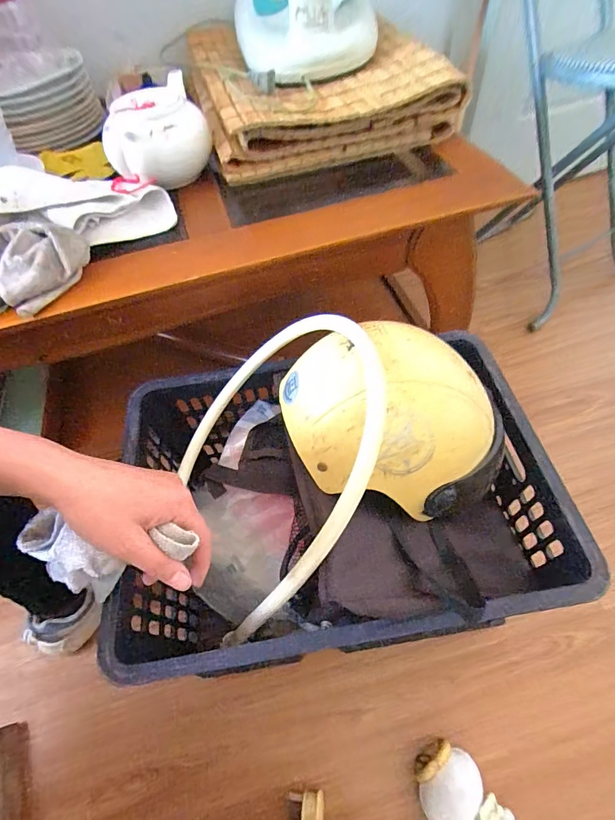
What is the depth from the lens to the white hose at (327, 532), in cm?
45.9
